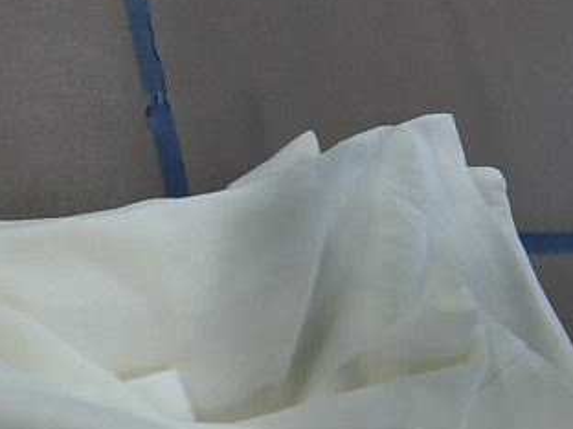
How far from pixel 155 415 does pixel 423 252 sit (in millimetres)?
137

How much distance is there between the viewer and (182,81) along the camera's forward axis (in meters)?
0.319

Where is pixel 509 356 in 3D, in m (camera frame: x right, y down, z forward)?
(0.086, 0.055, 0.348)

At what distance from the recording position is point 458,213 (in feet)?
1.196

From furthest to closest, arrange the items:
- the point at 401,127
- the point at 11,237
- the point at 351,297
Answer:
the point at 401,127 → the point at 351,297 → the point at 11,237

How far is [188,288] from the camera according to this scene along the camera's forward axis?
28.1 cm

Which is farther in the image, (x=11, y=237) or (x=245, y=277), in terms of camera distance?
(x=245, y=277)

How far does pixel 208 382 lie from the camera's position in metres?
0.273

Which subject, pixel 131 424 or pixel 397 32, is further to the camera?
pixel 397 32

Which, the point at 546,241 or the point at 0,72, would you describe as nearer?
the point at 0,72

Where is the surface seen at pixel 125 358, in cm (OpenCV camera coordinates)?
(-4.9, 4.4, 26.1)

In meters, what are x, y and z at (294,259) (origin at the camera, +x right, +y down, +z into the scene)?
(0.003, 0.016, 0.309)

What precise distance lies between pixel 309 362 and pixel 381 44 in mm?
160

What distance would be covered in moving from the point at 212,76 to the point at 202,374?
4.65 inches

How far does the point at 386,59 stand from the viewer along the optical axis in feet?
1.265

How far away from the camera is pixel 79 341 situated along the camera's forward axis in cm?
25.3

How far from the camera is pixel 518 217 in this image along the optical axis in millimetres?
391

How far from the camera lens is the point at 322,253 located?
0.316 metres

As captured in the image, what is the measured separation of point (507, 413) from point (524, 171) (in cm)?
12.0

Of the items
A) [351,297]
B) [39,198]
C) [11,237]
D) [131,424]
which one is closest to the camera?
[131,424]

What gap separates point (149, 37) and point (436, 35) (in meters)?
0.154

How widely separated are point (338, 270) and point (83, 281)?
0.330ft

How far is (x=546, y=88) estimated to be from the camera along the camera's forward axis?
0.441 meters
